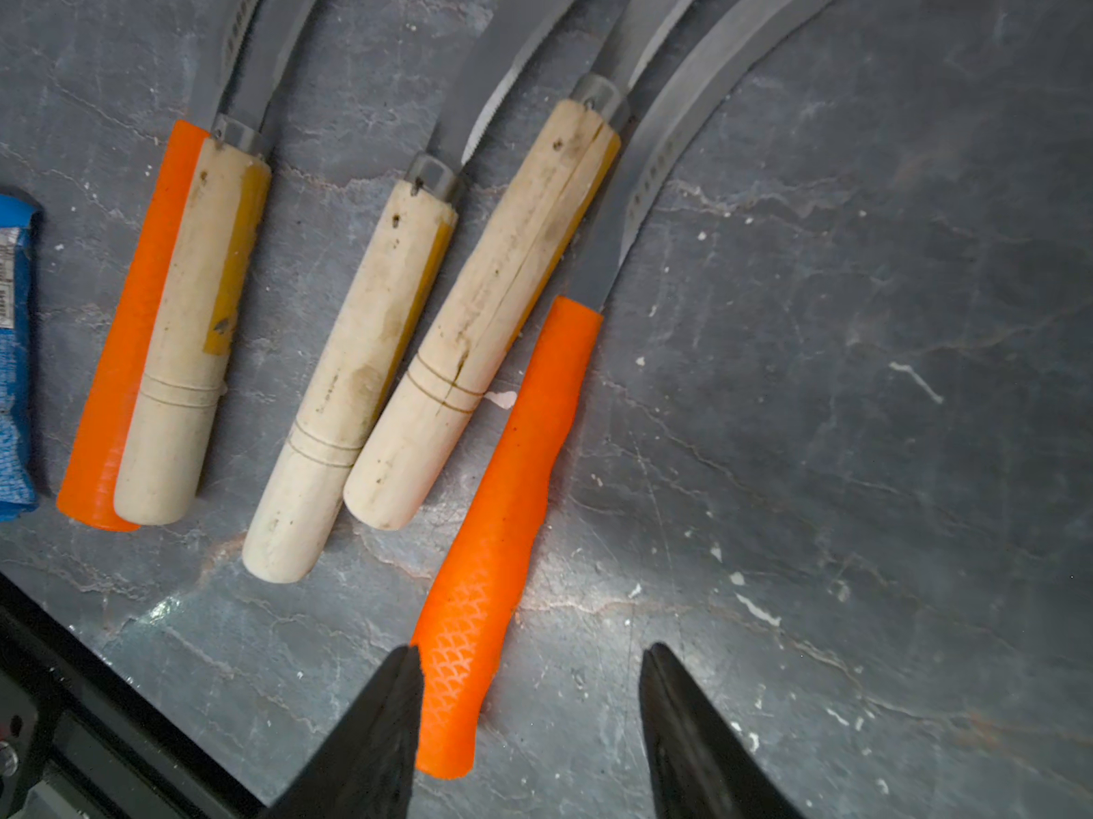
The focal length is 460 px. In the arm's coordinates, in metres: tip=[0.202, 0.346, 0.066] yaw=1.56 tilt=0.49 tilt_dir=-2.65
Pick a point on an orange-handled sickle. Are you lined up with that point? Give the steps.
Orange-handled sickle: at (477, 590)
Going straight down, the gripper lands at: (577, 571)
Error right in the image ≈ -0.027 m
Error up in the image ≈ -0.001 m
Image right, in the arm's axes = (cos(yaw), sin(yaw)) = (cos(1.56), sin(1.56)) = (0.011, 1.000)
Image up, in the arm's axes = (-sin(yaw), cos(yaw)) = (-1.000, 0.011)
Move = error right × image right + error up × image up = -0.027 × (0.011, 1.000) + (-0.001) × (-1.000, 0.011) = (0.001, -0.027) m
Goal = tip + move = (0.202, 0.346) + (0.001, -0.027) = (0.203, 0.319) m
Distance to move = √(0.001² + (-0.027)²) = 0.027 m
Lined up (within 0.02 m)? 0.027 ≥ 0.02, so no
